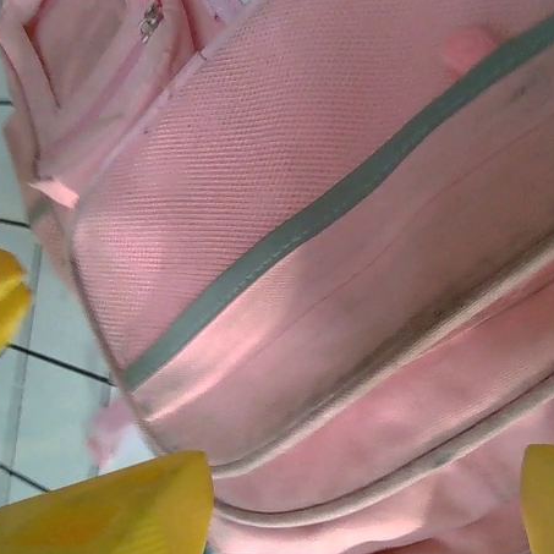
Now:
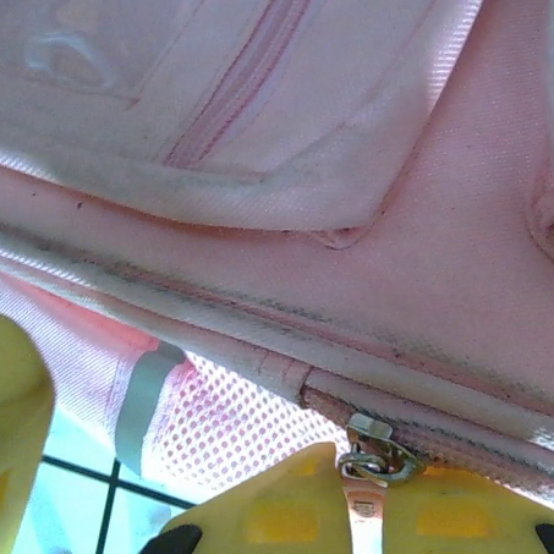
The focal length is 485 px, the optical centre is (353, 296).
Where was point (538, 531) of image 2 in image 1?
on the gripper
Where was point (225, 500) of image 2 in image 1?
on the gripper
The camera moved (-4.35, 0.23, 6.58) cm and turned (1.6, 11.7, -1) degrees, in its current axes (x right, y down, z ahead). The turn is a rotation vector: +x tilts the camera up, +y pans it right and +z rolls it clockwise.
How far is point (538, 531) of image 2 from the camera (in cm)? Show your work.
Same point in image 1: it moves with the camera, so can't triangulate
Depth by eye ~ 6.1 cm
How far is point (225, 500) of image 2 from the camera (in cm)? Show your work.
Same point in image 1: it moves with the camera, so can't triangulate
Depth by eye ~ 7.0 cm
